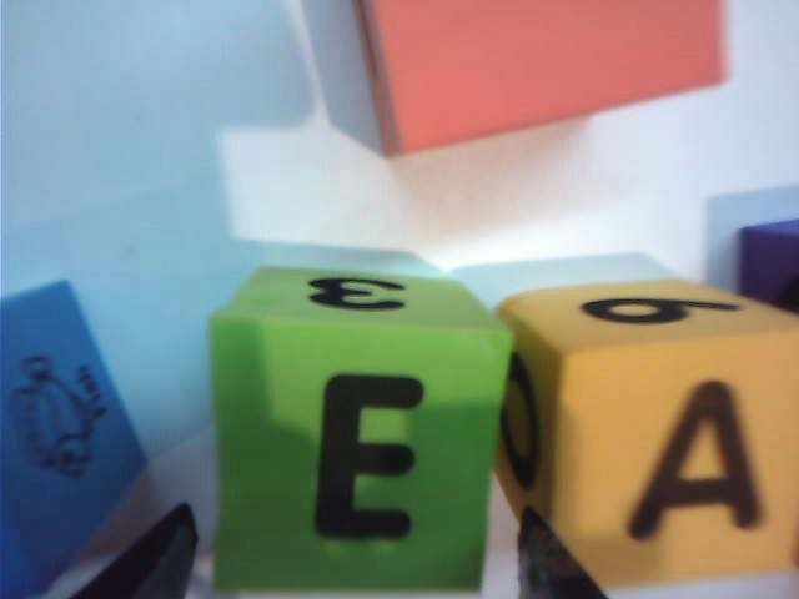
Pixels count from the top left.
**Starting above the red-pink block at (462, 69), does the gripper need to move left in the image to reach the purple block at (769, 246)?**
no

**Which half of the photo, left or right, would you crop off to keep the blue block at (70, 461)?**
right

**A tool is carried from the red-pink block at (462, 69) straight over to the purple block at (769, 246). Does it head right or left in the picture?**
right

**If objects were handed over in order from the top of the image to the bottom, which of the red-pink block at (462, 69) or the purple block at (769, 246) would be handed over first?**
the red-pink block

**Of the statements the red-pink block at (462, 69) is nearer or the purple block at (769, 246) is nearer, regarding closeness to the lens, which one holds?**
the red-pink block is nearer

